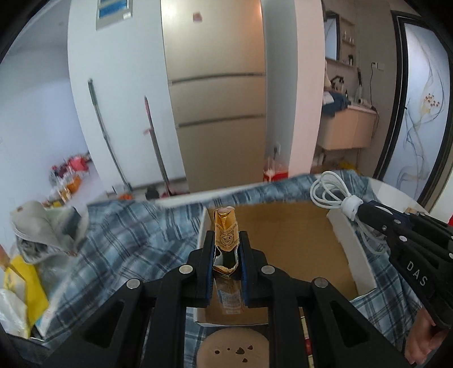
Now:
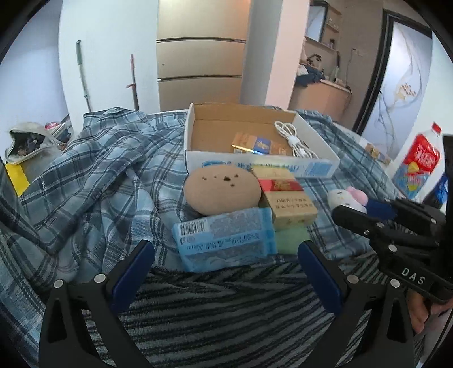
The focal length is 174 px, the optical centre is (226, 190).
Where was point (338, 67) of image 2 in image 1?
[361, 86]
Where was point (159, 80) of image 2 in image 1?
[177, 126]
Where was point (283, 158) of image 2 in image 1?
hidden
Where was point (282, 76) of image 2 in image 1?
[307, 108]
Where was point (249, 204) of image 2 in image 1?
out of view
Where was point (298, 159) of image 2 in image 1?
hidden
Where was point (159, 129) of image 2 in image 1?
[171, 239]
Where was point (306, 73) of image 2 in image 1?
[332, 100]
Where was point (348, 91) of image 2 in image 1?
[374, 113]
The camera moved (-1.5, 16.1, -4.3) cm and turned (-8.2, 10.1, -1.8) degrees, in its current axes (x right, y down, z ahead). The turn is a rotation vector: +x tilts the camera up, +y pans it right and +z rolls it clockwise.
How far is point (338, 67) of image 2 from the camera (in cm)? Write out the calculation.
Match in image 1: (361, 86)
Lens distortion: too large to triangulate
Depth by eye ≈ 132.9 cm
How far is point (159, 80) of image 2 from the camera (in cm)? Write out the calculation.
Match in image 1: (177, 126)
Lens distortion: too large to triangulate
Depth by eye ≈ 78.8 cm
